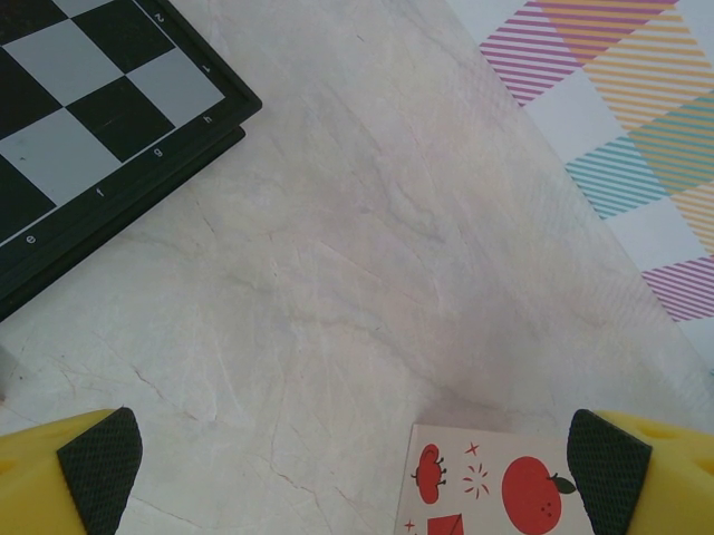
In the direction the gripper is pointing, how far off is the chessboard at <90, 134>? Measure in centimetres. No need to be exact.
17 centimetres

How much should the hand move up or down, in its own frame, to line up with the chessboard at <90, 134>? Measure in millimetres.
35 millimetres up

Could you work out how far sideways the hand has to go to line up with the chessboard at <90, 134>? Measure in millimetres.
139 millimetres to the left

